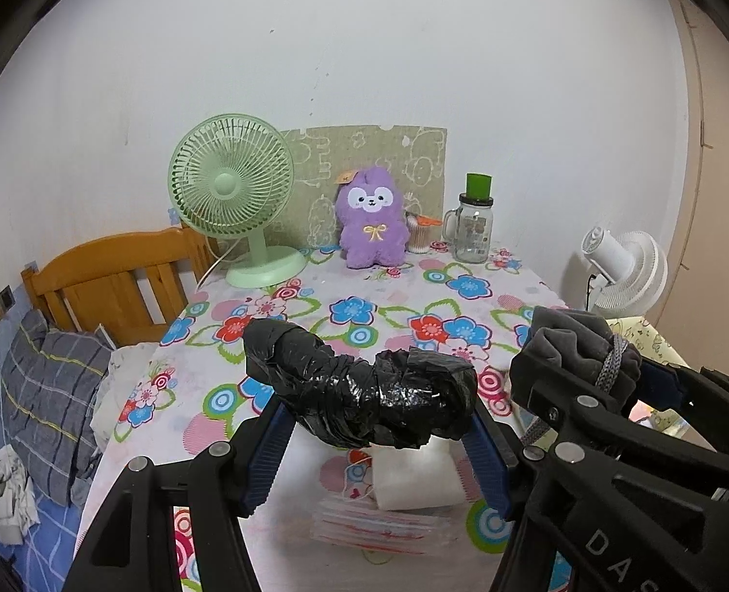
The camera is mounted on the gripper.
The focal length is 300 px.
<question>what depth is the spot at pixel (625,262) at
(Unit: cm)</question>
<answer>57.4 cm.</answer>
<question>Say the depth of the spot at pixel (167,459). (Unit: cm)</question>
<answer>The depth is 23.2 cm.</answer>
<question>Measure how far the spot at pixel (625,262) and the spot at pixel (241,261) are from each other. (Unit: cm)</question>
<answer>It's about 96.4 cm.</answer>
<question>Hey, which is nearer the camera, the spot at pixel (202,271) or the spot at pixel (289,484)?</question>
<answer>I'd say the spot at pixel (289,484).</answer>
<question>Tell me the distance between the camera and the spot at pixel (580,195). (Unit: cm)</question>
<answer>67.0 cm from the camera.</answer>
